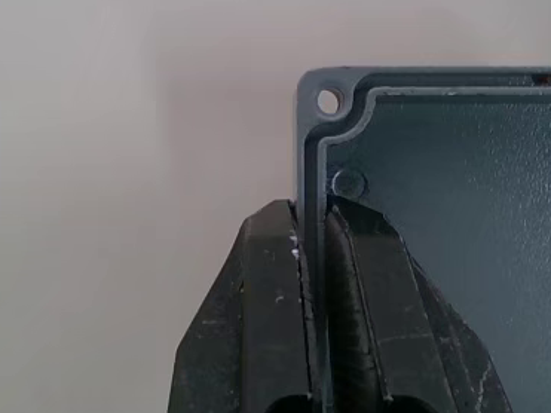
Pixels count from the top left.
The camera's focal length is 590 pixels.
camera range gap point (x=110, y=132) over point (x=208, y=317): 2.0 inches
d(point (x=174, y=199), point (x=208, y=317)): 2.1 inches
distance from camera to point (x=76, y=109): 4.6 inches
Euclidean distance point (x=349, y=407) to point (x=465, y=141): 2.1 inches
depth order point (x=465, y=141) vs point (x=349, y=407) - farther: point (x=465, y=141)
